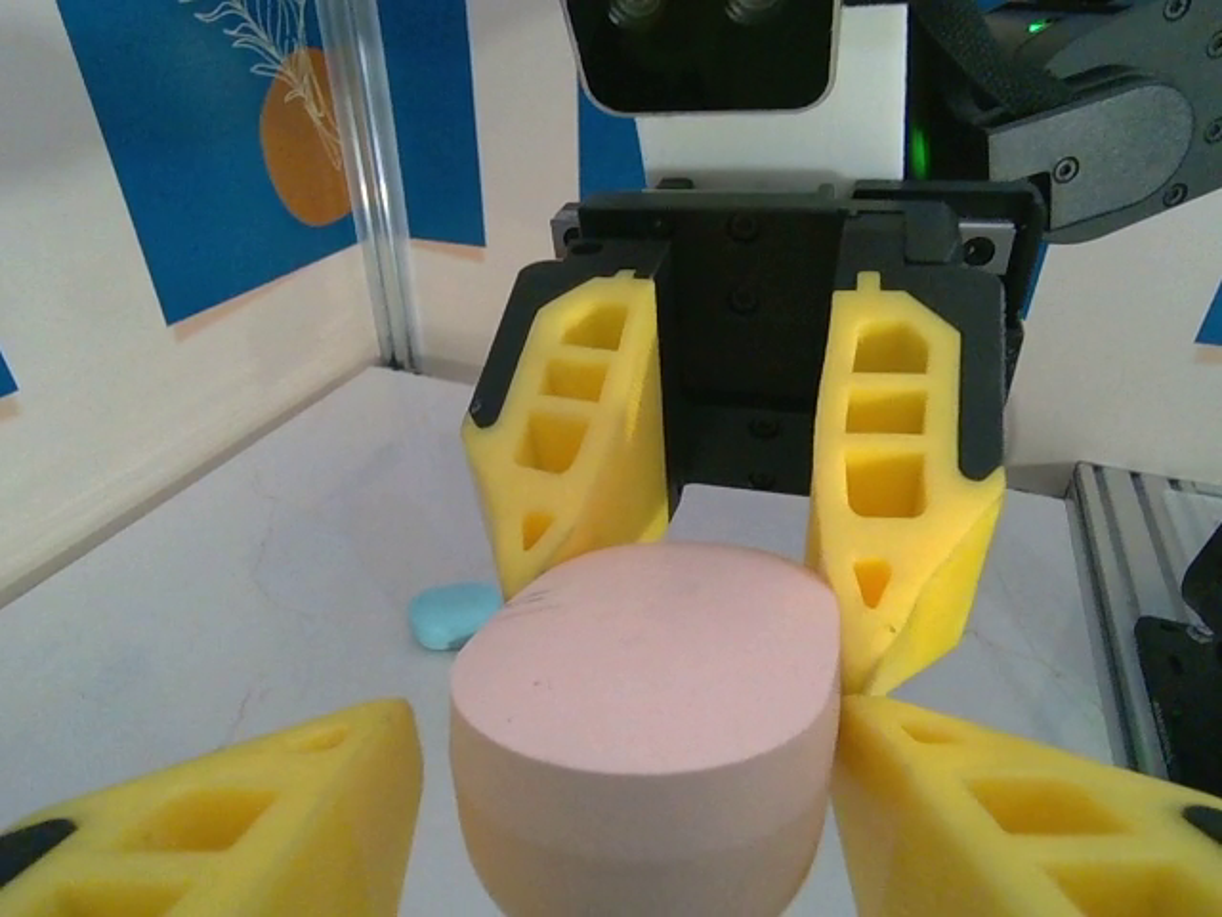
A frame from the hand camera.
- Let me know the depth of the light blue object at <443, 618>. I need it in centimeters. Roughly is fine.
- roughly 48 cm
